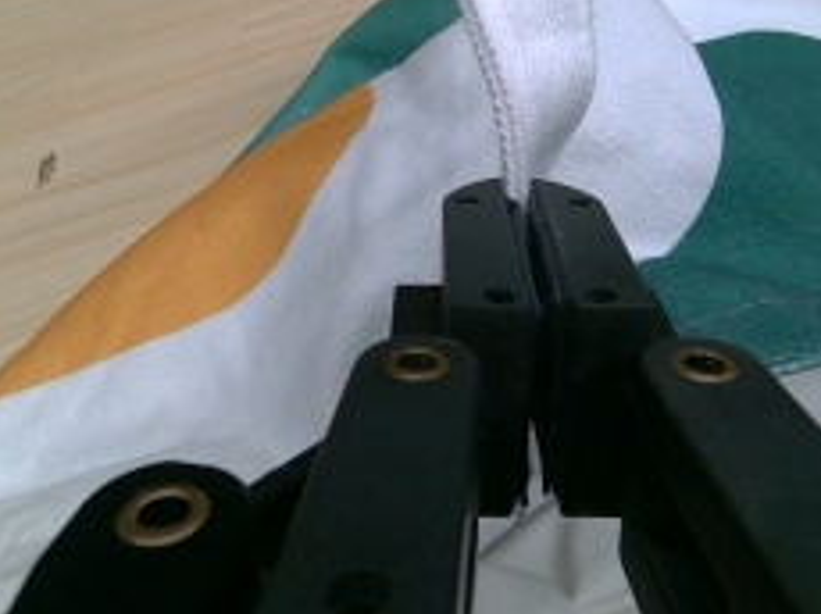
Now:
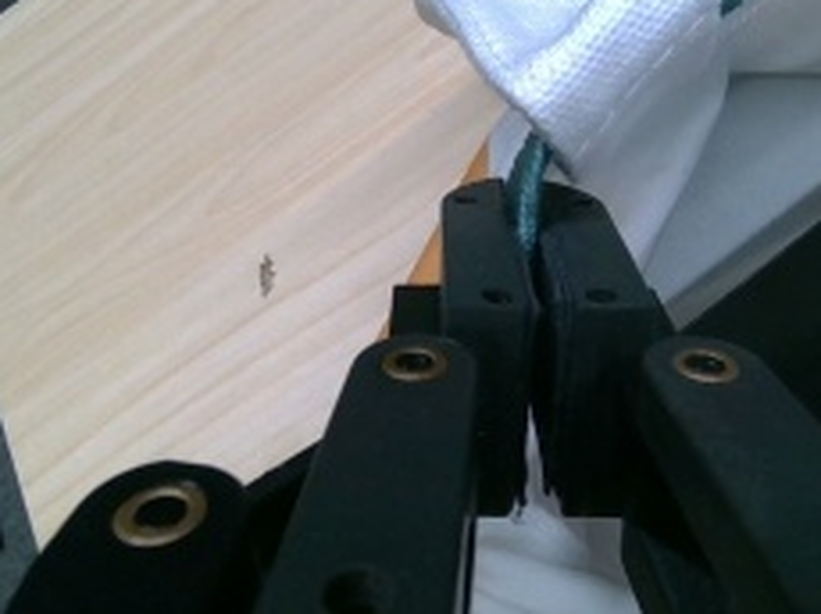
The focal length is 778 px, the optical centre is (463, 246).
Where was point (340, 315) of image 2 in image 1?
[116, 214]
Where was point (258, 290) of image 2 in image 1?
[34, 180]
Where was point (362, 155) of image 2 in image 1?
[172, 90]
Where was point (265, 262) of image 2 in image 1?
[49, 158]
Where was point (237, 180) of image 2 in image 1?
[39, 86]
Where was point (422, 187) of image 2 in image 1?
[225, 124]
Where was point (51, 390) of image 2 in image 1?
out of view
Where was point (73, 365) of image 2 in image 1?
out of view
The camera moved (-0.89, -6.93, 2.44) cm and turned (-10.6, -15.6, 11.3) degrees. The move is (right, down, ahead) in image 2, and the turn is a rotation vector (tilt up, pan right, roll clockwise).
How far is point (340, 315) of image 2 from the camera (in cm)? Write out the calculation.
In image 1: (116, 214)
Lens distortion: small
With the camera's turn undone = (116, 214) rotated by (10.6, 15.6, -11.3) degrees = (330, 121)
Shift in y = 121 − 315 = -194 px
Pixels from centre = 121 − 246 = -125 px
Depth = (focal length × move down − pixels from centre × move ahead) ÷ shift = (778 × (-6.93) − (-125) × 2.44) ÷ (-194) = (-5391.54 − (-305)) ÷ (-194) = -5086.54 ÷ (-194) = 26.2 cm
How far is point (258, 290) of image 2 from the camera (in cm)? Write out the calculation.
In image 1: (34, 180)
Lens distortion: small
With the camera's turn undone = (34, 180) rotated by (10.6, 15.6, -11.3) degrees = (255, 106)
Shift in y = 106 − 290 = -184 px
Pixels from centre = 106 − 246 = -140 px
Depth = (focal length × move down − pixels from centre × move ahead) ÷ shift = (778 × (-6.93) − (-140) × 2.44) ÷ (-184) = (-5391.54 − (-341.6)) ÷ (-184) = -5049.94 ÷ (-184) = 27.4 cm
